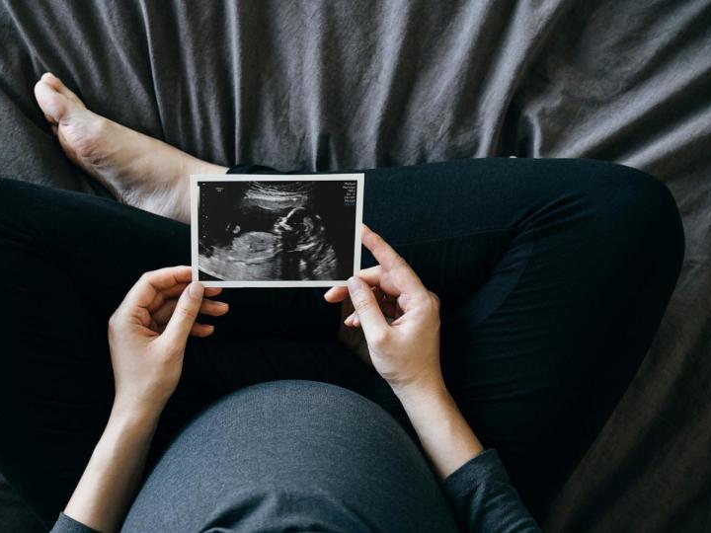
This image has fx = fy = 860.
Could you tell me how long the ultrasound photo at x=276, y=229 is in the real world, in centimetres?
Around 14.5 cm long.
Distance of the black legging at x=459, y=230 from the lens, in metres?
0.765 m or so.
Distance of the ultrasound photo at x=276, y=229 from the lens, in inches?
Maybe 29.2 in.
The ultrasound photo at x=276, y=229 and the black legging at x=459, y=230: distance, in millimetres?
roughly 164 mm
